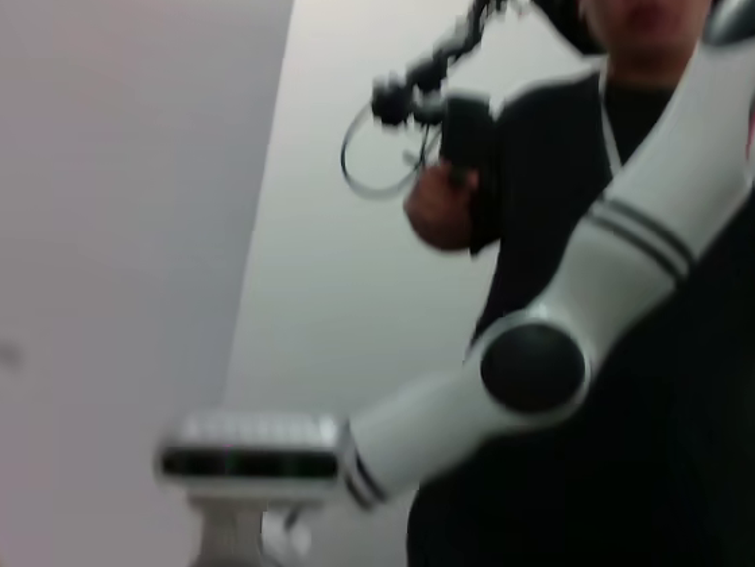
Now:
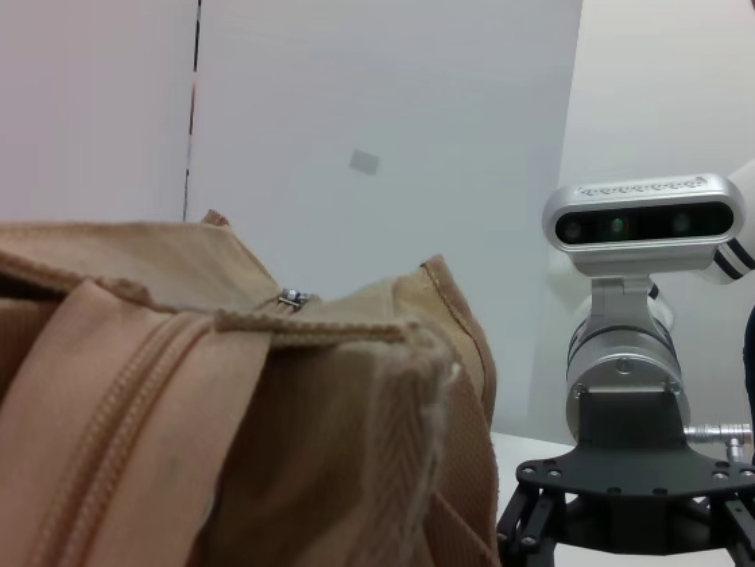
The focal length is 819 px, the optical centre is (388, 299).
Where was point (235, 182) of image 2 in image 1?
out of view
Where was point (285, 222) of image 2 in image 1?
out of view
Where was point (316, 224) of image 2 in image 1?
out of view
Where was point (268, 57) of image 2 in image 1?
out of view
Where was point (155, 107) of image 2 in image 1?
out of view
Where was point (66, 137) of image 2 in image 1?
out of view
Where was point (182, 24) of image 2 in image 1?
out of view
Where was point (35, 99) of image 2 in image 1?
out of view
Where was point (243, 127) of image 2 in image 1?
out of view
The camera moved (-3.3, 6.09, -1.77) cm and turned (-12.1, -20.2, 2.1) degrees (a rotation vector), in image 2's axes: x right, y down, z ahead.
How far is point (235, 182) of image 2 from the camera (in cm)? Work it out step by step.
Same point in image 1: out of view, so can't triangulate
Estimated depth ≈ 90.3 cm
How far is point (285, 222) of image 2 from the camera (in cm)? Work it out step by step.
Same point in image 1: out of view, so can't triangulate
Estimated depth ≈ 90.6 cm
